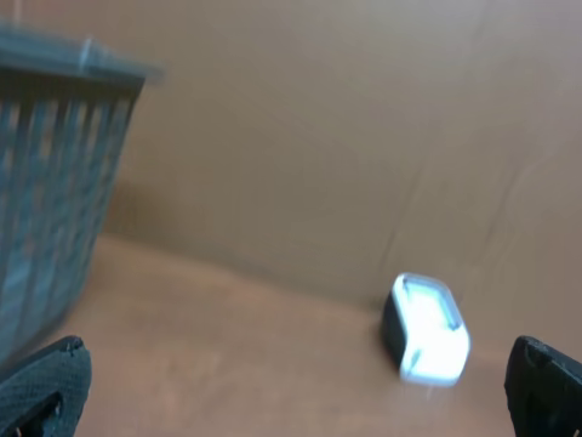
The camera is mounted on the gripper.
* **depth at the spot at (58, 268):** 33.4 centimeters
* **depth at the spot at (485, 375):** 56.2 centimeters
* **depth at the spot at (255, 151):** 60.6 centimeters
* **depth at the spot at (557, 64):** 55.4 centimeters
